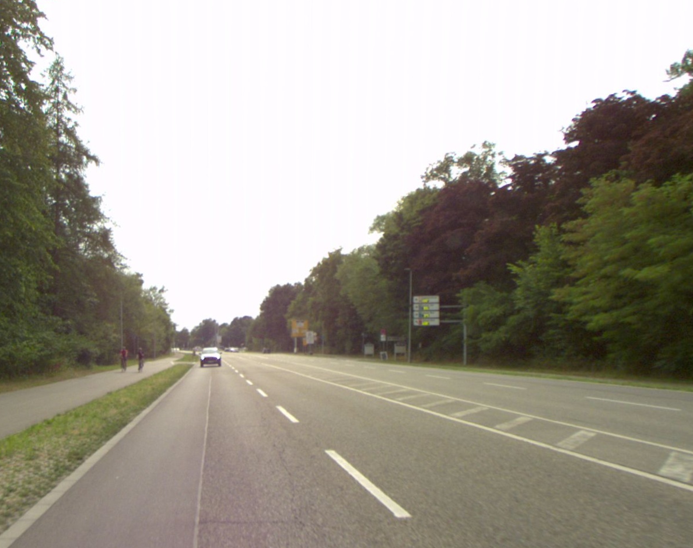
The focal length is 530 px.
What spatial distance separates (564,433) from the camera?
10227 mm

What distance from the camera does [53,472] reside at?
6.32 meters

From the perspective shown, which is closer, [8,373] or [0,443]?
[0,443]

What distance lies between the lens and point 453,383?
2176 centimetres

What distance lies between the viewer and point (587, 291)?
28288mm

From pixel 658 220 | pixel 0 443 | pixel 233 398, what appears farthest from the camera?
pixel 658 220

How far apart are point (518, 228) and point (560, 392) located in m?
22.3

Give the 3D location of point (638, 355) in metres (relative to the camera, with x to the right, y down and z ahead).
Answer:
(12.42, 3.89, 27.34)

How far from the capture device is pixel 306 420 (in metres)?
11.4

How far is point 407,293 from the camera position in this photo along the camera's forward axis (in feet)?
182

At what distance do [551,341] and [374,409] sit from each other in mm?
22972

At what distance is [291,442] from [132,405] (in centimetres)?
762

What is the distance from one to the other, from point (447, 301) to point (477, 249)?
809cm

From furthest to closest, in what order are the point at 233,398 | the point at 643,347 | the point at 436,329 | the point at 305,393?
the point at 436,329 → the point at 643,347 → the point at 305,393 → the point at 233,398

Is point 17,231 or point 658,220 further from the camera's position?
point 658,220

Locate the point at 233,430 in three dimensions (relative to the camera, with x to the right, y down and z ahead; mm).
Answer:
(-2201, 3008, 9807)

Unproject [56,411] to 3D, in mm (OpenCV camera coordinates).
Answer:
(-7717, 3565, 12494)

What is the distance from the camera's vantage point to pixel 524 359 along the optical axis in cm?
3557

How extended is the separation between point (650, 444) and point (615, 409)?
4.78 metres

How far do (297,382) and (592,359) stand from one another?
16835mm

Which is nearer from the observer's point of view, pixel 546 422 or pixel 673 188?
pixel 546 422

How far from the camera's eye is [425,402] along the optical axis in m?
15.0

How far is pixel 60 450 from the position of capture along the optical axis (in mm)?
7611
